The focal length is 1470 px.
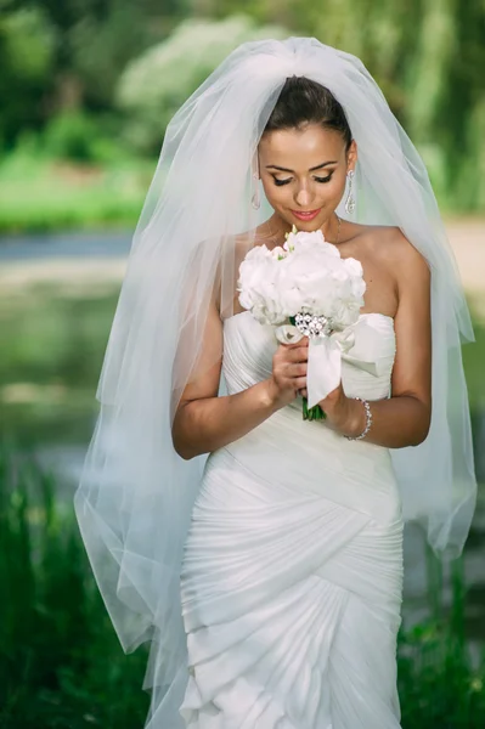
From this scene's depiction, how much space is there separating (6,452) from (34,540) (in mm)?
680

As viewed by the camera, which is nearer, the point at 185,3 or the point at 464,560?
the point at 464,560

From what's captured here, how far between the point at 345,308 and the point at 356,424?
0.93 feet

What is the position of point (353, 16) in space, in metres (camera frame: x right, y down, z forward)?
(0.92, -2.88, 12.14)

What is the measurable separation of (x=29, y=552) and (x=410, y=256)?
191cm

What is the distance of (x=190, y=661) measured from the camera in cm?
305

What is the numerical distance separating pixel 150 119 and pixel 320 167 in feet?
52.0

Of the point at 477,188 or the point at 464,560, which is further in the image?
the point at 477,188

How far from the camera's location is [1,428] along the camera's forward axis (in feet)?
32.5

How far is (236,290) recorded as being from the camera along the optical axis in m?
3.10

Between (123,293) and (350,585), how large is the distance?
83cm

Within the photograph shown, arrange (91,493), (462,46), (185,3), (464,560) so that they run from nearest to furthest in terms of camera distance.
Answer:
(91,493), (464,560), (462,46), (185,3)

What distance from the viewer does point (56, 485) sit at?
789 centimetres

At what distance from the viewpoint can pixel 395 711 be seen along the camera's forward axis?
123 inches

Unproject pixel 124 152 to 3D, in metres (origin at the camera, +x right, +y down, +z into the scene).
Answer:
(-1.51, -2.71, 18.72)

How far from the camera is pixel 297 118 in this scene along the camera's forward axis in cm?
300

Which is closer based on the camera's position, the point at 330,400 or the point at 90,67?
the point at 330,400

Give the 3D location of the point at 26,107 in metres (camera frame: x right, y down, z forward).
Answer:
(-2.76, -3.28, 18.72)

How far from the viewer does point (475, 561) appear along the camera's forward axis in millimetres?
6230

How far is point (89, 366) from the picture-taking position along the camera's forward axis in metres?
12.3

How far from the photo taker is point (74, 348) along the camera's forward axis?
522 inches

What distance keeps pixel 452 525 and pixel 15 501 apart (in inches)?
67.1

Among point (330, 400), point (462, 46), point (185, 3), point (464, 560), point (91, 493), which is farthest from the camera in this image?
point (185, 3)
